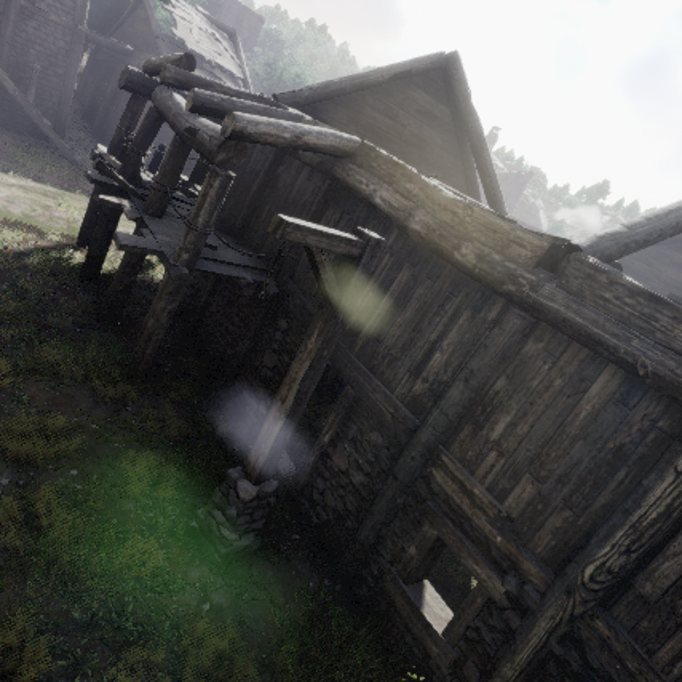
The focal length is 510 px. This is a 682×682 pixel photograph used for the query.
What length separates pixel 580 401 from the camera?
576 centimetres

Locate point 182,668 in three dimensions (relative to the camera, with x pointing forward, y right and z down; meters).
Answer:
(5.39, -1.73, 3.58)

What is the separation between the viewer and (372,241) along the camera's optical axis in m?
5.69

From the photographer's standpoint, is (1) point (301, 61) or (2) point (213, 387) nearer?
(2) point (213, 387)

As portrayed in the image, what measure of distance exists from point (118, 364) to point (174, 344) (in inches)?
92.0

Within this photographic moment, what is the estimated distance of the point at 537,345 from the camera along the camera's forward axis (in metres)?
6.27

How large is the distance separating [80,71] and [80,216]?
21.5 m

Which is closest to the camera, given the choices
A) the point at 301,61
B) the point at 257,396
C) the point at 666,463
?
the point at 666,463

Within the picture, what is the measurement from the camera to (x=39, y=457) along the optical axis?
681 cm

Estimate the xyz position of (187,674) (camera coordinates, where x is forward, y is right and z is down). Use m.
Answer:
(5.16, -1.61, 3.49)

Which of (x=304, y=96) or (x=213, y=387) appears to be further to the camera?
(x=304, y=96)

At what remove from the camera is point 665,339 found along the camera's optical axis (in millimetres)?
5278

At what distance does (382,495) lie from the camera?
7.30m

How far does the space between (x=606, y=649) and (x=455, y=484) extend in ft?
7.35

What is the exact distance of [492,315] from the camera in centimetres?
679

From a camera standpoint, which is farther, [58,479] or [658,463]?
[58,479]

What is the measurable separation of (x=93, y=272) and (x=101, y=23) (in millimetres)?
23489

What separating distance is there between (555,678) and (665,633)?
4.21 ft

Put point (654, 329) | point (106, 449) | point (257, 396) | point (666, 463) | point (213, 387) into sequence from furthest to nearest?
point (213, 387) → point (257, 396) → point (106, 449) → point (654, 329) → point (666, 463)

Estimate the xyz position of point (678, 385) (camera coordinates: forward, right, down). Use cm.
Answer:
(506, 322, 44)

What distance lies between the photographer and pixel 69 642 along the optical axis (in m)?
5.09

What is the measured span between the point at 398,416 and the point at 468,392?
4.00 feet

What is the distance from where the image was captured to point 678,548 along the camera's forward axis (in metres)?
4.83
